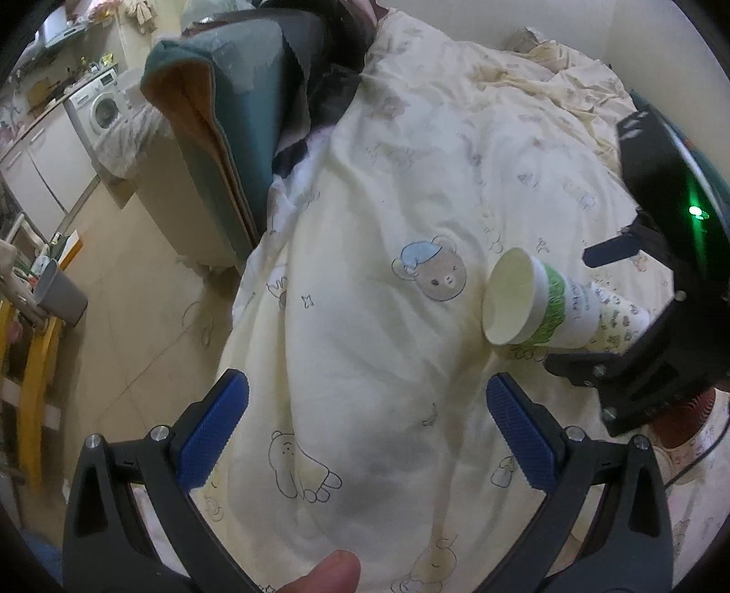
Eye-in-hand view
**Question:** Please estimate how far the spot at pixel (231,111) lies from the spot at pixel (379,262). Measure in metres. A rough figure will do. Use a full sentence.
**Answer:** From the spot at pixel (231,111) to the spot at pixel (379,262) it is 0.17 metres.

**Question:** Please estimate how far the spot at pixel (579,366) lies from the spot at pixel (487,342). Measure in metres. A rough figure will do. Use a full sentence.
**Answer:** From the spot at pixel (579,366) to the spot at pixel (487,342) it is 0.08 metres.

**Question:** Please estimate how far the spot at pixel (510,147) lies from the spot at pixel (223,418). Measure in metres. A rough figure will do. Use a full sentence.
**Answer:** From the spot at pixel (510,147) to the spot at pixel (223,418) it is 0.43 metres.

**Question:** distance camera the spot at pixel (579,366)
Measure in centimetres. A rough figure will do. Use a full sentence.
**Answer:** The spot at pixel (579,366) lies at roughly 12 centimetres from the camera.

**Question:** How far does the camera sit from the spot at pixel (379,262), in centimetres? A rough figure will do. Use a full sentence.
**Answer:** Measured from the camera, the spot at pixel (379,262) is 19 centimetres away.

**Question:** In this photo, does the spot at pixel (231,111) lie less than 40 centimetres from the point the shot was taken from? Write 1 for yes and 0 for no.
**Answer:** 1

